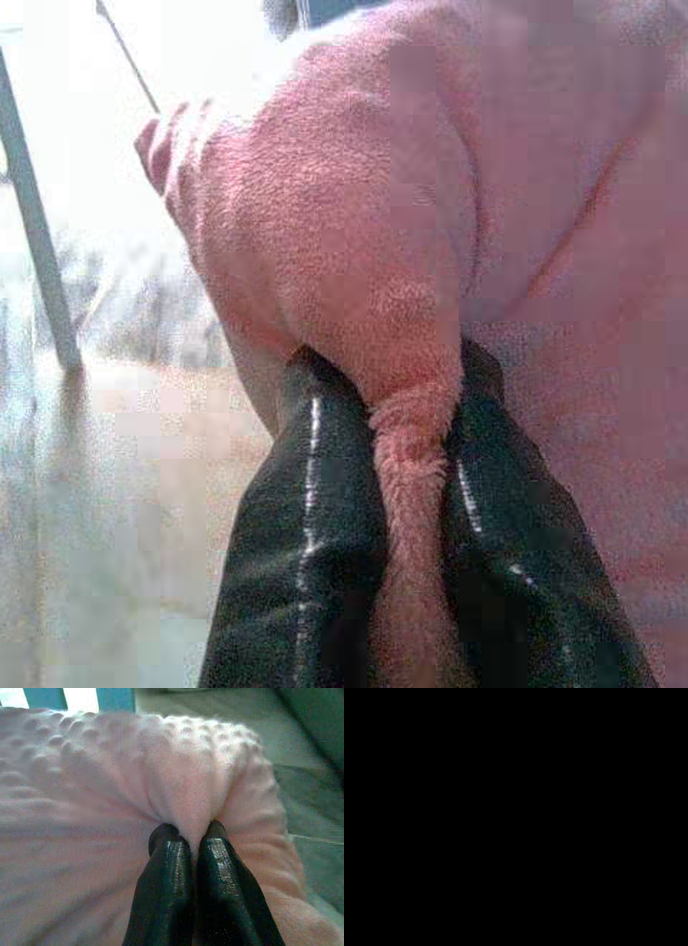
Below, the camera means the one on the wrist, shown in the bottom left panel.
Query: Is the spot at pixel (x=17, y=835) further back in the scene than the spot at pixel (x=229, y=847)? (yes/no)
Result: yes
Query: Given the spot at pixel (x=12, y=893) and the pink fleecy dimpled cloth pillow at (x=108, y=790), return the one closer to the camera.
Result: spot at pixel (x=12, y=893)
Query: What's the depth to the spot at pixel (x=134, y=754), in inches? Digits only.
Result: 4.5
